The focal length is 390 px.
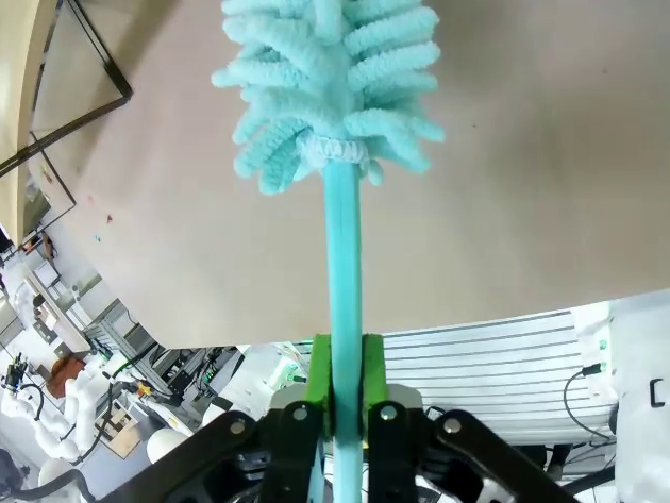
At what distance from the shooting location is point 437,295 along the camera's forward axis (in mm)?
358

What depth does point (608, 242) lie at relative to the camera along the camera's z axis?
24.0 centimetres

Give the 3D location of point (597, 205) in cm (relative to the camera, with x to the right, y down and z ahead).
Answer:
(18.8, -3.4, 23.0)

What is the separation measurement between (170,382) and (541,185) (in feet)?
7.427

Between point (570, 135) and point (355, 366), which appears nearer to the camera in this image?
point (355, 366)

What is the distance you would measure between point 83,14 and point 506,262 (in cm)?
55.7

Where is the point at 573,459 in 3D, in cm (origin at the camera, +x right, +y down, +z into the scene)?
(46.4, 40.1, 56.2)

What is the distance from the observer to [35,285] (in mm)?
1609

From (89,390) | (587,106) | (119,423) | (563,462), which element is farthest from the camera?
(119,423)

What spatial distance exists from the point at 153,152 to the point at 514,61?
16.13 inches

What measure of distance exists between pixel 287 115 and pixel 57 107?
2.060 feet

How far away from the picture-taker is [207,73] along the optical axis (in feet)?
1.057

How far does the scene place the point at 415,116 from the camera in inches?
4.48

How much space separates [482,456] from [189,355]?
7.928 ft

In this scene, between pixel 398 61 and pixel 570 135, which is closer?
pixel 398 61

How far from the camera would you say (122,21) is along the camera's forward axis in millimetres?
326

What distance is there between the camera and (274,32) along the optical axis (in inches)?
3.85

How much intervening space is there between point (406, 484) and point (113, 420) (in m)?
3.144

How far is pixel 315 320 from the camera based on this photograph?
48.1cm

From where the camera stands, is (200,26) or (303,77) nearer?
(303,77)

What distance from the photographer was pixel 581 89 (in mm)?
192

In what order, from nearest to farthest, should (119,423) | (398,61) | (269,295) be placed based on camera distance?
(398,61) < (269,295) < (119,423)

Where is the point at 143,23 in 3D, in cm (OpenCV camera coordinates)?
(-20.0, -23.9, 31.7)
